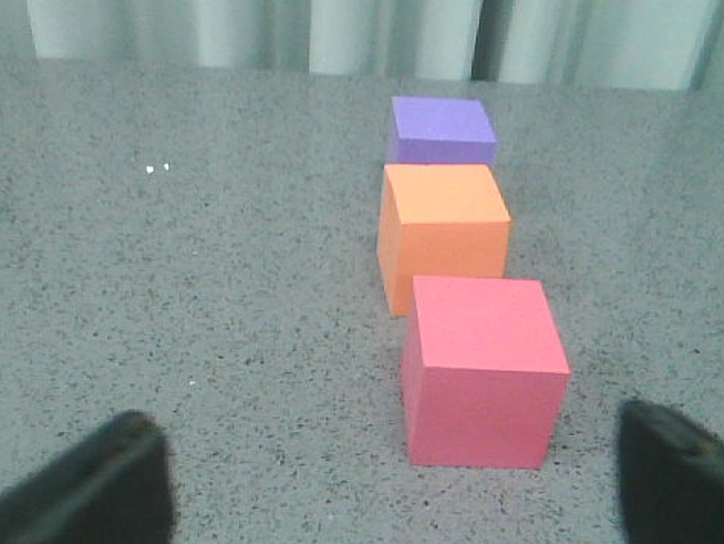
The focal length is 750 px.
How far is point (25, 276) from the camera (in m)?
0.414
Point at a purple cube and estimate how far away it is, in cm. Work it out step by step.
Pixel: (435, 131)
Edges: (393, 129), (492, 131)
Span in pixels = √((492 - 393)² + (131 - 129)²) = 99 px
True span ≈ 6.3 cm
Depth = focal length · true span / span in pixels = 750 · 6.3 / 99 = 47.7 cm
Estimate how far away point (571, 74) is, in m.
0.723
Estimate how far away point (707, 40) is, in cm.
70.1
